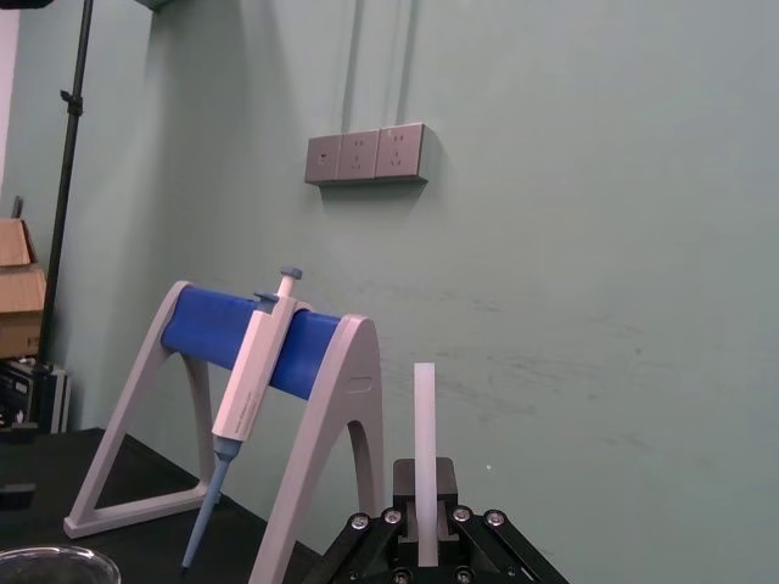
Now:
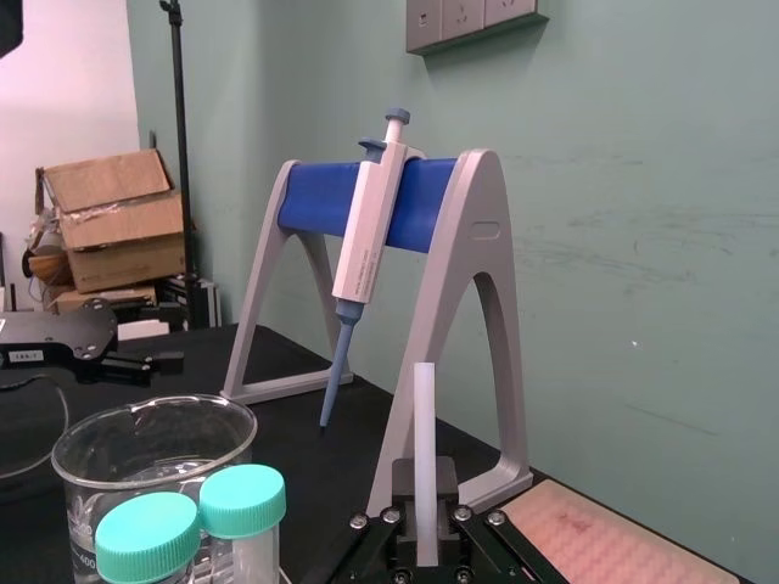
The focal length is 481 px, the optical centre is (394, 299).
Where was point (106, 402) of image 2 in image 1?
out of view
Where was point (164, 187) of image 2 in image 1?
[24, 261]
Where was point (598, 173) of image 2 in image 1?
[462, 313]
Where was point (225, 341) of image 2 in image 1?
[79, 456]
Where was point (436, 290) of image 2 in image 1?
[312, 438]
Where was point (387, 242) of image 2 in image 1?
[271, 383]
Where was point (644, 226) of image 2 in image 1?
[497, 364]
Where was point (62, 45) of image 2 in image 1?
out of view
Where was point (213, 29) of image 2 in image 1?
[113, 116]
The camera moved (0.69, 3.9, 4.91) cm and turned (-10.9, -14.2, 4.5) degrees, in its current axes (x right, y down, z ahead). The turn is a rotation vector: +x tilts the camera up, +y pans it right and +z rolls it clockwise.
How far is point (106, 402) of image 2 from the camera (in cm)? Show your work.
In image 1: out of view, so can't triangulate
Estimated depth ~ 54.2 cm
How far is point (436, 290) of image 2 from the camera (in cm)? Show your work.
In image 1: (312, 438)
Lens distortion: small
Without the rotation = (312, 438) rotated by (10.9, 14.2, -4.5) degrees = (440, 343)
Shift in y = 343 - 290 = 53 px
Pixels from centre = 343 - 299 = 44 px
Depth = (focal length * move down - pixels from centre * move ahead) / shift = (481 * 3.9 - 44 * 4.91) / 53 = (1875.9 - 216.04) / 53 = 1659.86 / 53 = 31.3 cm
